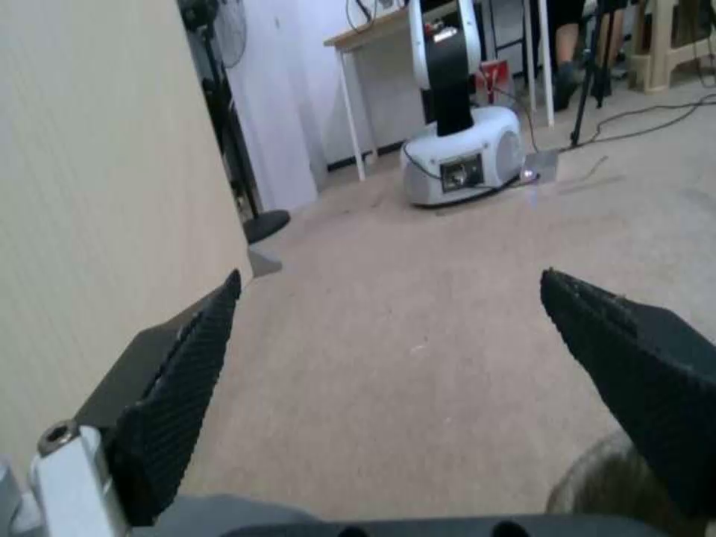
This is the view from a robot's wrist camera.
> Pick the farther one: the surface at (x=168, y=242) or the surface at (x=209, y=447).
surface at (x=168, y=242)
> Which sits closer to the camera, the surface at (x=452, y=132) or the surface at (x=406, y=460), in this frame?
surface at (x=406, y=460)
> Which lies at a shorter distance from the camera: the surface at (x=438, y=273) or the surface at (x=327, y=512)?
surface at (x=327, y=512)
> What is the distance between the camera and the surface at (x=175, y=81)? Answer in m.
1.145
